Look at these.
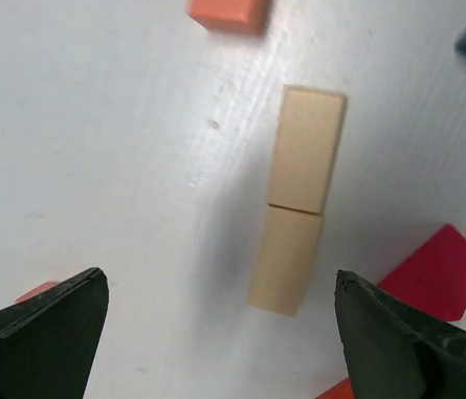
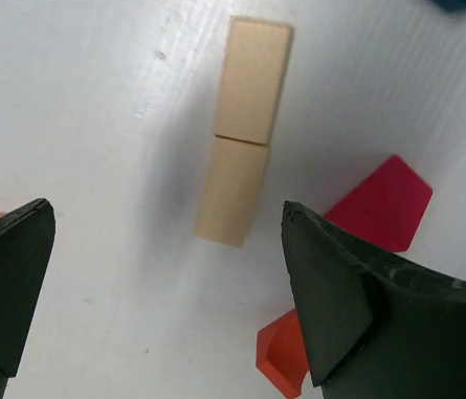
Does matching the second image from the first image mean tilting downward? Yes
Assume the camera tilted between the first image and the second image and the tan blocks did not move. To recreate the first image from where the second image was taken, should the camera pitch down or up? Up
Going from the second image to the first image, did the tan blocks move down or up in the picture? Down
